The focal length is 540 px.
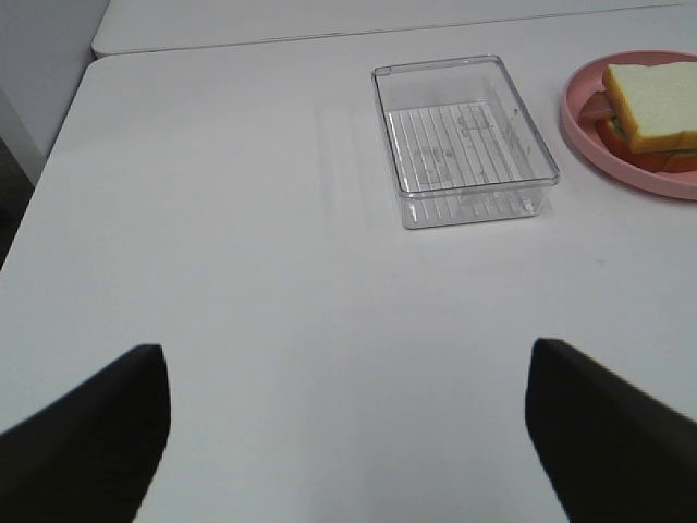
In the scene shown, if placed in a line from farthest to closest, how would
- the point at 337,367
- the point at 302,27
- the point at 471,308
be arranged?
1. the point at 302,27
2. the point at 471,308
3. the point at 337,367

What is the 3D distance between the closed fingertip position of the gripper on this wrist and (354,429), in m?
0.260

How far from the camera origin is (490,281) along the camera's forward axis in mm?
436

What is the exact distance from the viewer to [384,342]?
0.404m

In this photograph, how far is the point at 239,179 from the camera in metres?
0.528

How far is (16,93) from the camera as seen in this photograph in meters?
0.547

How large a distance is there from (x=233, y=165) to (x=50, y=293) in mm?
200

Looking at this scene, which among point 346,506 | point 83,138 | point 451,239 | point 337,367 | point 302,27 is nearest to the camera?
point 346,506

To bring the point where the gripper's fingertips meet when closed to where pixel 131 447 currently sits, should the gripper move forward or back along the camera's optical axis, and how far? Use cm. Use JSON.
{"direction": "back", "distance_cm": 2.0}

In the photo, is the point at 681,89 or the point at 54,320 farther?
the point at 681,89

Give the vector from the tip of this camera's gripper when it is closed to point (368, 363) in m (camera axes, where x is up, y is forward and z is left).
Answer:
(-0.060, 0.272, -0.016)

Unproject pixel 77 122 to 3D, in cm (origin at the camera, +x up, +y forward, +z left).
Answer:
(12.7, 59.9, 29.7)

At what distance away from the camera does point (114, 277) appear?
1.493 ft

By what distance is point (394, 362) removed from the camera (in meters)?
0.393

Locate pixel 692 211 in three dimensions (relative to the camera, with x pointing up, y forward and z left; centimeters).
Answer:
(2.2, 47.5, -30.2)

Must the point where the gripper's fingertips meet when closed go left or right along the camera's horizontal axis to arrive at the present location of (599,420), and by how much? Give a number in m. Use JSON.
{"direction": "right", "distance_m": 0.043}

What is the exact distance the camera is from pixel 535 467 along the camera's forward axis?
1.119 ft

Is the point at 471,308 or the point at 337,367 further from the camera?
the point at 471,308

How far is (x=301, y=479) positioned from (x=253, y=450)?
3.8 cm

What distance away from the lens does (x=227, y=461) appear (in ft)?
1.153

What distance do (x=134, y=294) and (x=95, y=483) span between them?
37.9 centimetres

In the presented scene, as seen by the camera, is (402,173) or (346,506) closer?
(346,506)

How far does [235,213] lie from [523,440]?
30.4 cm

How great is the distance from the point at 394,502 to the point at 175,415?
0.158m

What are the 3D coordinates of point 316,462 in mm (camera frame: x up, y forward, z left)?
(-145, 349, 20)

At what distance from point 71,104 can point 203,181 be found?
0.248 metres

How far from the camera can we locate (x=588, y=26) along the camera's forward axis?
0.679 meters
